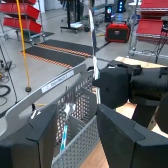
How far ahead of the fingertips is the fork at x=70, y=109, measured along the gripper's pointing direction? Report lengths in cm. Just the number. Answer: 22.0
